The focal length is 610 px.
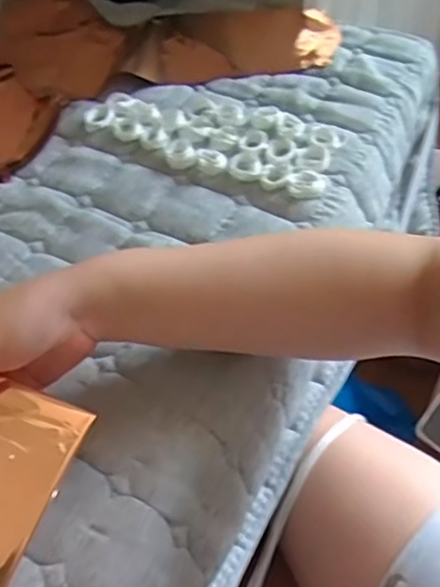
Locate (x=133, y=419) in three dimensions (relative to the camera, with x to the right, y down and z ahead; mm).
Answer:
(-61, 88, 432)

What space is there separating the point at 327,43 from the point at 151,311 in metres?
0.44

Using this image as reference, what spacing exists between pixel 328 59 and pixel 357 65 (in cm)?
3.1

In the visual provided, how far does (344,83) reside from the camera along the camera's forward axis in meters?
0.63

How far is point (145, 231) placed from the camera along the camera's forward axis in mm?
534

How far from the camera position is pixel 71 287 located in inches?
14.71

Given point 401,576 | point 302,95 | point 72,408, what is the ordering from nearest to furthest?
point 72,408 → point 401,576 → point 302,95

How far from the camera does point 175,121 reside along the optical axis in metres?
0.60

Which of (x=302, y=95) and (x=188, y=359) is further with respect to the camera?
(x=302, y=95)

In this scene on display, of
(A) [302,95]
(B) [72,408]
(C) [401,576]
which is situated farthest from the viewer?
(A) [302,95]

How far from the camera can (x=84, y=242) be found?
52.9 cm

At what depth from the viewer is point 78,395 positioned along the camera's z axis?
1.462 ft

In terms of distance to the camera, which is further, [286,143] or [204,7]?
[204,7]

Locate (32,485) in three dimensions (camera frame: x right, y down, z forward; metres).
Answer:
(-0.112, 0.114, 0.365)

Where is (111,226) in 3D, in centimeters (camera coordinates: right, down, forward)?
(-9.7, -6.0, 54.0)

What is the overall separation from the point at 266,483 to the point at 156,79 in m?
0.43

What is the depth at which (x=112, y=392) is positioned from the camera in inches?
17.50

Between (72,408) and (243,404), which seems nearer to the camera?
(72,408)

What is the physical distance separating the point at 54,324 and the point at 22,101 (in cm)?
38.4

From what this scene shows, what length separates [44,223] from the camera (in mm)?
545

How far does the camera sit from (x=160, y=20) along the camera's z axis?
2.387 feet

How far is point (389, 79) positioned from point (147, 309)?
0.40 metres

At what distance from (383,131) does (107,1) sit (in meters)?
0.40
